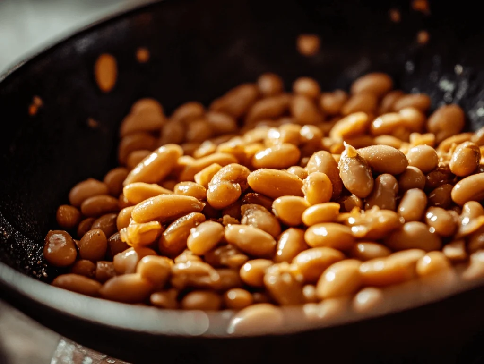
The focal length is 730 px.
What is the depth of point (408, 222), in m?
0.152
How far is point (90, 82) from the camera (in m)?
0.196
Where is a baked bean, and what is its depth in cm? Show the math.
Position in the image: (165, 207)
Edges: (131, 214), (203, 203)
Size in pixels = √((203 − 131)² + (214 − 203)²) = 73 px
Actual size ≈ 1.6 cm
Distance = focal length × actual size ÷ size in pixels = 730 × 1.6 ÷ 73 = 16.0 cm
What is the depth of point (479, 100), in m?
0.190
